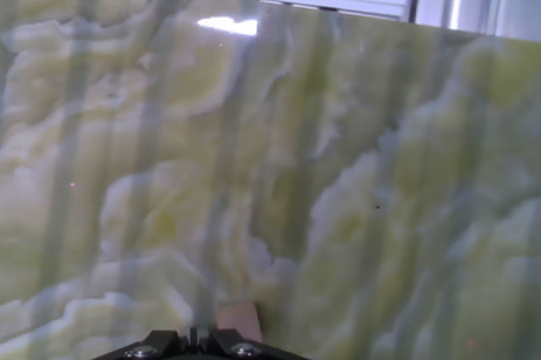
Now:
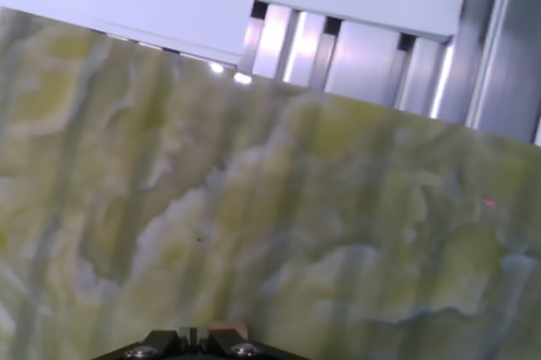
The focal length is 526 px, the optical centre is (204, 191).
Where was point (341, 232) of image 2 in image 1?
[529, 184]
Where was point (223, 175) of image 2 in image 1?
[396, 136]
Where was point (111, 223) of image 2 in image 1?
[281, 198]
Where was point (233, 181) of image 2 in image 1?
[407, 141]
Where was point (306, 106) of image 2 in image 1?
[479, 53]
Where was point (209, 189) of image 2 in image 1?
[382, 153]
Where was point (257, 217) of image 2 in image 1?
[437, 177]
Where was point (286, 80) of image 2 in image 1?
[455, 27]
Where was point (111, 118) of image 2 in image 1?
[271, 88]
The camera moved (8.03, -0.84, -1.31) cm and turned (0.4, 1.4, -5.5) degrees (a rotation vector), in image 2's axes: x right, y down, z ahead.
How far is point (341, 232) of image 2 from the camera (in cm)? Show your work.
Same point in image 1: (529, 184)
Lens distortion: small
Without the rotation = (529, 184) rotated by (-0.4, -1.4, 5.5) degrees = (511, 218)
Parallax in x = 511 − 341 = 170 px
Pixels from centre = 511 − 204 = 307 px
Depth = (focal length × move right − pixels from centre × move ahead) ÷ parallax = (526 × 8.03 − 307 × (-1.31)) ÷ 170 = (4223.78 − (-402.17)) ÷ 170 = 4625.95 ÷ 170 = 27.2 cm
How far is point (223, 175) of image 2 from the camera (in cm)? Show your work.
Same point in image 1: (396, 136)
Lens distortion: small
Without the rotation = (396, 136) rotated by (-0.4, -1.4, 5.5) degrees = (386, 158)
Parallax in x = 386 − 223 = 163 px
Pixels from centre = 386 − 204 = 182 px
Depth = (focal length × move right − pixels from centre × move ahead) ÷ parallax = (526 × 8.03 − 182 × (-1.31)) ÷ 163 = (4223.78 − (-238.42)) ÷ 163 = 4462.2 ÷ 163 = 27.4 cm
